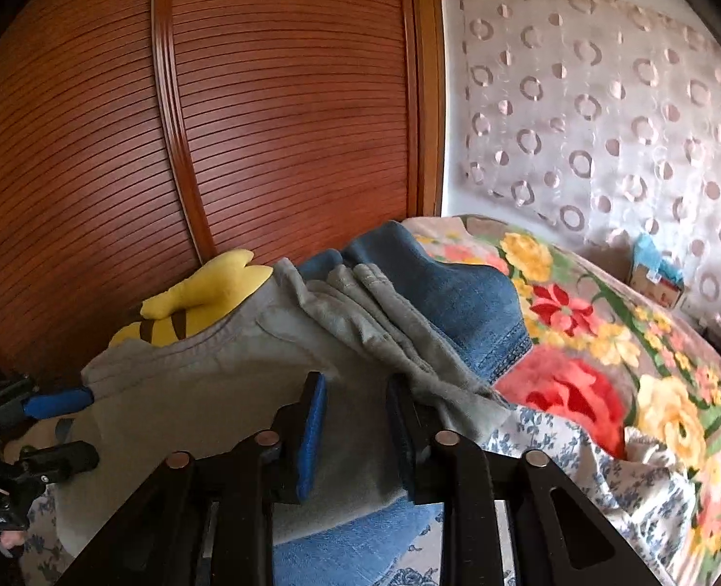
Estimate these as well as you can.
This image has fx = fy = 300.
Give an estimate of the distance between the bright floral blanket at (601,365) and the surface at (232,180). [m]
0.972m
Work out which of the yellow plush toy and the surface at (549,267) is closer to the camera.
the yellow plush toy
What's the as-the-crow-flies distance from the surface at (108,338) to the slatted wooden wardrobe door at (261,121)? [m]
0.624m
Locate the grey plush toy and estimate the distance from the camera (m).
not found
